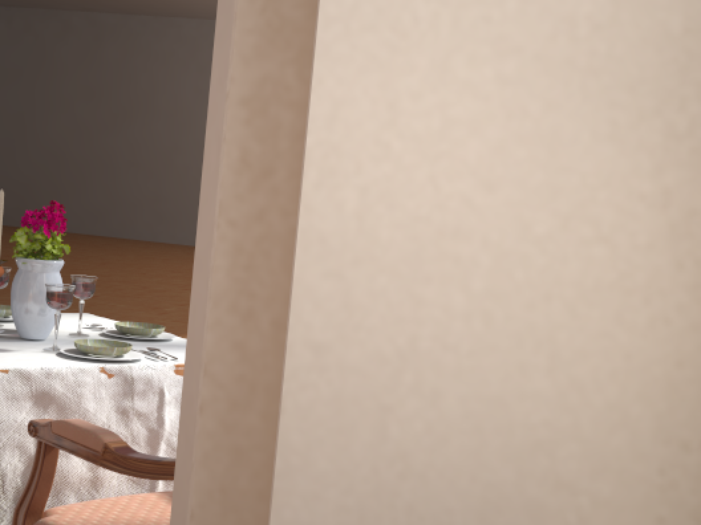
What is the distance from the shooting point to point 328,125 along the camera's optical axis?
770mm

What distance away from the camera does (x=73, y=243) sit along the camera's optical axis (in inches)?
715

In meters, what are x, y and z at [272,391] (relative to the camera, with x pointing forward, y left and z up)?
(0.97, 0.06, -0.11)

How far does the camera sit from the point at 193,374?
1006mm

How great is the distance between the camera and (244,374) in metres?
0.98

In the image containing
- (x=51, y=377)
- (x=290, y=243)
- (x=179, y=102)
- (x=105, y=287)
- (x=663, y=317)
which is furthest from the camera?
(x=179, y=102)

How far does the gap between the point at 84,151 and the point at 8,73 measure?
208cm

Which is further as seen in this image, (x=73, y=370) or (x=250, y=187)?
(x=73, y=370)

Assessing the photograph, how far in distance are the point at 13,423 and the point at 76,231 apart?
19685mm

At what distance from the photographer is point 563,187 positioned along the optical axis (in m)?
0.74

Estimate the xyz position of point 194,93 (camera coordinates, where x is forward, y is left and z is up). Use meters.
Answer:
(20.78, 2.75, 2.99)

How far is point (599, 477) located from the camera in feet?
2.42

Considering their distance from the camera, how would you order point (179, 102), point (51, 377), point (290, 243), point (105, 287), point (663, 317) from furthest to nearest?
point (179, 102)
point (105, 287)
point (51, 377)
point (290, 243)
point (663, 317)

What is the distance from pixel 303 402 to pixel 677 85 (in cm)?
31

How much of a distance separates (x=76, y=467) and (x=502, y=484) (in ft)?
5.48

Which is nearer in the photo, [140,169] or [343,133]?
[343,133]

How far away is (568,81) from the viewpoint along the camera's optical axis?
0.73m

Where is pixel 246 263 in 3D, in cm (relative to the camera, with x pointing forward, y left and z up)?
(98, 9, 0)

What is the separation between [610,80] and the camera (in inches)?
28.7

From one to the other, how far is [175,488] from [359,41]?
458 millimetres

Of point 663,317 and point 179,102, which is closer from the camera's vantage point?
point 663,317

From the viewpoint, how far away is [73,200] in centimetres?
2136

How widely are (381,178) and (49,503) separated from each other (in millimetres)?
1684
